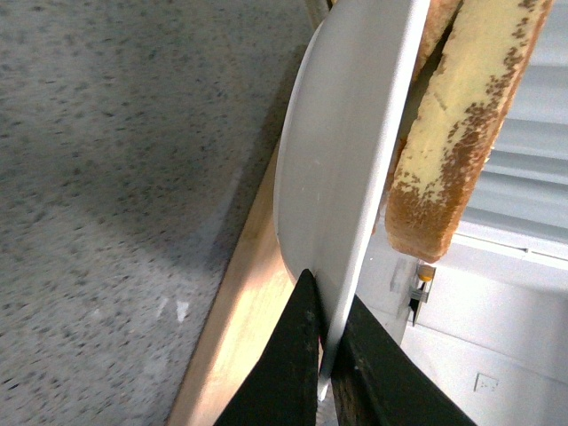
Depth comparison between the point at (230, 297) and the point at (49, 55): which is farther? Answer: The point at (230, 297).
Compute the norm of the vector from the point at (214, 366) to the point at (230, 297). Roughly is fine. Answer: 4 cm.
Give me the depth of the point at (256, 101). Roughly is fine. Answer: 20 cm.
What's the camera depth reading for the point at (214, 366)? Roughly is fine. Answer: 19 cm.
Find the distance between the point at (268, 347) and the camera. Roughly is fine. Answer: 7 cm.
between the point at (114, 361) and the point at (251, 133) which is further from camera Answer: The point at (251, 133).
